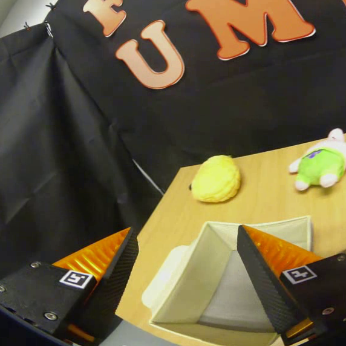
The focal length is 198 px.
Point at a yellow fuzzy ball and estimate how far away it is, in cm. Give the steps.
Pixel: (216, 179)
Edge pixels: (192, 179), (241, 179)
Span in the image = 241 − 192 = 49 px
Actual span ≈ 14.5 cm
Depth = focal length × actual span / span in the image = 198 × 14.5 / 49 = 58.6 cm
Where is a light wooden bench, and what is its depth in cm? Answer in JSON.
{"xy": [338, 218], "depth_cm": 31.5}
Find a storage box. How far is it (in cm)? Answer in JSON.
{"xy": [211, 285], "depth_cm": 29.9}
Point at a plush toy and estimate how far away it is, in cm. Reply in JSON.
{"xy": [326, 161], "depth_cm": 36.1}
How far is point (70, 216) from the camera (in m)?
0.749
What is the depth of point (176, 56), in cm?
66.1
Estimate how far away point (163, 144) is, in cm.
97.0
